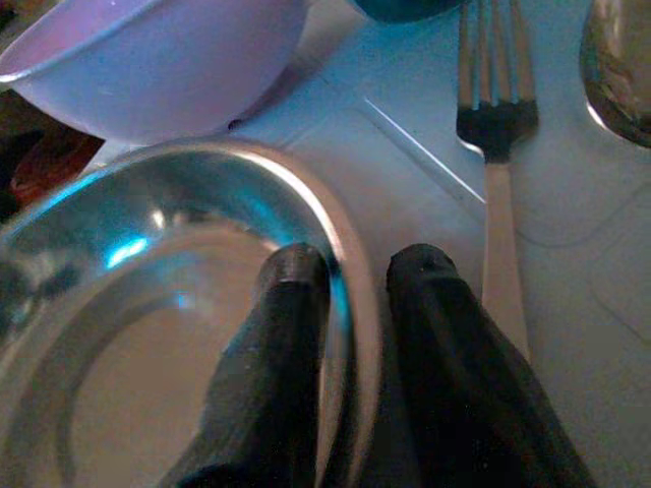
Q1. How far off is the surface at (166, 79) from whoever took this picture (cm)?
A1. 14.0 cm

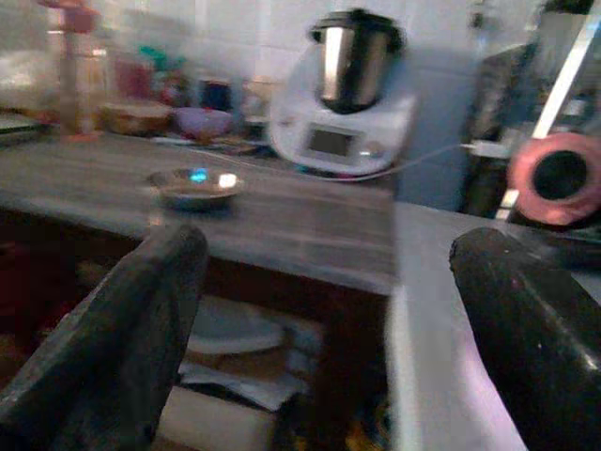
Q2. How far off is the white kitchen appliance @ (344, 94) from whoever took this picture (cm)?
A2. 79.4 cm

